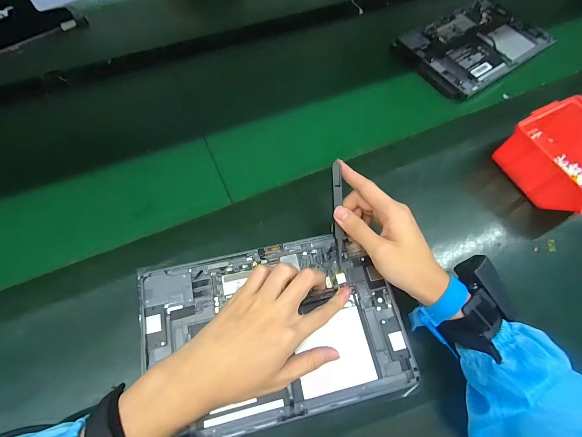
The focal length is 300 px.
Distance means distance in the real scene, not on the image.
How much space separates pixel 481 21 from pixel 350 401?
0.701 meters

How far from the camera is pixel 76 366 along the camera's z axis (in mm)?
315

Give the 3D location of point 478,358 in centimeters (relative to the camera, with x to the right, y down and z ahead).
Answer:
(17.7, 13.2, 27.1)

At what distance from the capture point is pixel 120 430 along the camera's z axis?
217mm

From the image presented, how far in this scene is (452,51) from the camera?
20.74 inches

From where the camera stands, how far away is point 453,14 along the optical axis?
578 mm

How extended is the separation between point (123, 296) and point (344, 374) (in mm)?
269

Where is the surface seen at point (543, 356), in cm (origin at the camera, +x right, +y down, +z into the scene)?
(21.8, 11.9, 24.6)

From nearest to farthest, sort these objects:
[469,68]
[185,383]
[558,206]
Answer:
[185,383] < [558,206] < [469,68]

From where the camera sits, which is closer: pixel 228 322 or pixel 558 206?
pixel 228 322

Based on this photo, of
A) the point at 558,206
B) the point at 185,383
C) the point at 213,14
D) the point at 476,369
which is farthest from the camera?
the point at 213,14

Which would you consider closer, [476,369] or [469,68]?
[476,369]

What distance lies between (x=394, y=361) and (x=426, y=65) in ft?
1.560

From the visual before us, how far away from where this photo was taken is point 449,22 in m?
0.567

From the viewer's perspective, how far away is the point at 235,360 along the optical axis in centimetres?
24.6

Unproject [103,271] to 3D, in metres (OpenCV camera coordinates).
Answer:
(-0.214, 0.061, 0.346)

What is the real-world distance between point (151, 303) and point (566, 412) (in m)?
0.385

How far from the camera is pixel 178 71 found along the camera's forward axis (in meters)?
0.597

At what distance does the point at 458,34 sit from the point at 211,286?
2.042 feet

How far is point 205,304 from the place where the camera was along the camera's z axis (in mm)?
306

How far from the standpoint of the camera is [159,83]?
589mm

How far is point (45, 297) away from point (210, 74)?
0.516 m

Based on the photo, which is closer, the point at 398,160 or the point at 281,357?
the point at 281,357
